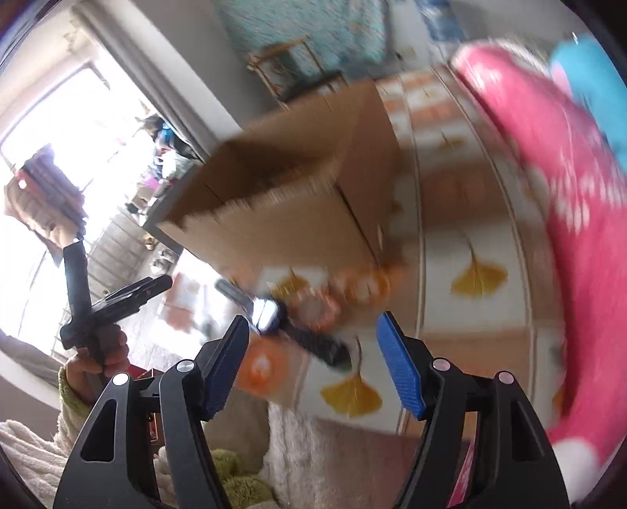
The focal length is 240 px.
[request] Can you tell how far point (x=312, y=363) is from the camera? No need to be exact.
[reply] 21 cm.
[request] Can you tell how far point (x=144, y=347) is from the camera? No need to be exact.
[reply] 123 cm.
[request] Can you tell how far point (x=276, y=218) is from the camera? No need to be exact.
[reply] 18 cm.
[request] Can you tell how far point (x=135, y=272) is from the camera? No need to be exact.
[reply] 201 cm.
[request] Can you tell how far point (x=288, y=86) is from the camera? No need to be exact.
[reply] 151 cm.
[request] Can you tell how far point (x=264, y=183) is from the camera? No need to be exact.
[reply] 44 cm.
